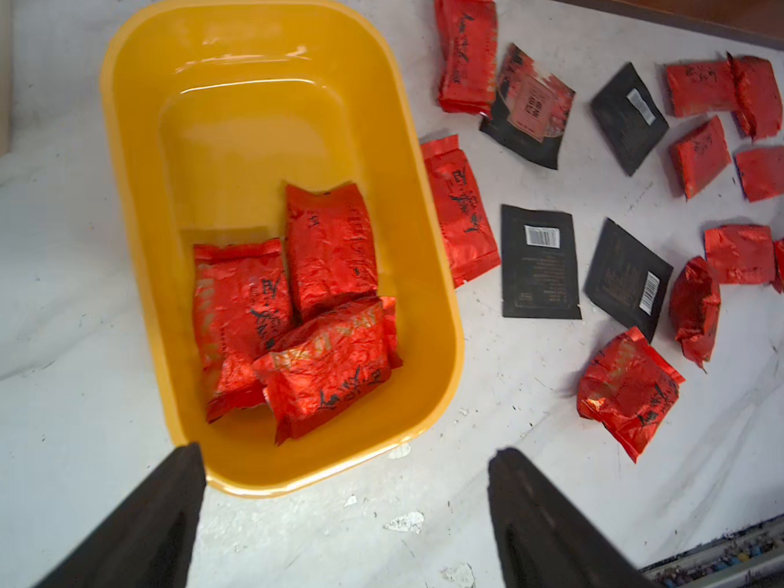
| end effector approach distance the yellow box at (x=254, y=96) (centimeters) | 22.5 |
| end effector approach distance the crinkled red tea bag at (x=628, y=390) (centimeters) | 16.8 |
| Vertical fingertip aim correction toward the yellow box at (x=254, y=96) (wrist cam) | up |
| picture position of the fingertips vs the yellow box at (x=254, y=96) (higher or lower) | lower |
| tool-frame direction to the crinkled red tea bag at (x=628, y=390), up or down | down |
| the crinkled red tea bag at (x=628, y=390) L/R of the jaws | right |
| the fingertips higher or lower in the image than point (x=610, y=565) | higher |
